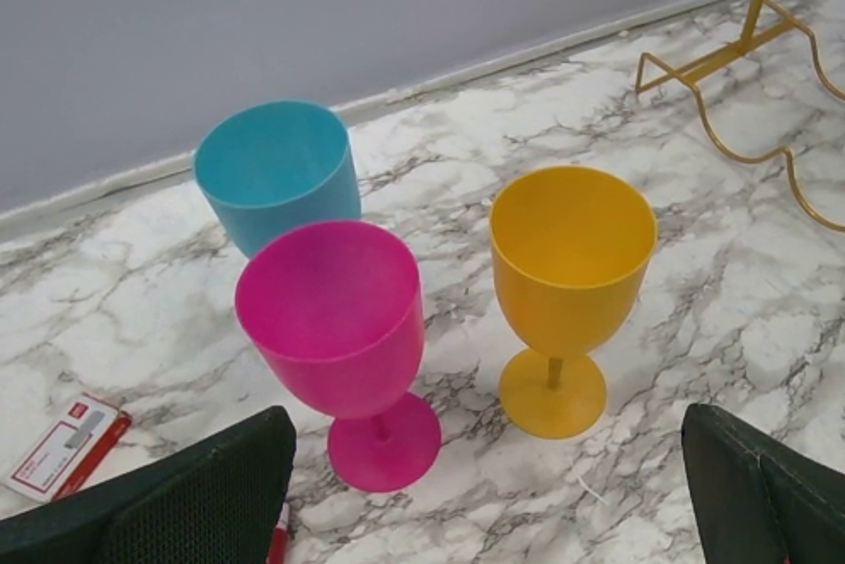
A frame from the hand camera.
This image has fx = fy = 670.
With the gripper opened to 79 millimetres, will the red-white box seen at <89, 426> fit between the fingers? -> Yep
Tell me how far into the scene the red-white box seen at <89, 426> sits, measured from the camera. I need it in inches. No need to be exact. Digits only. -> 17
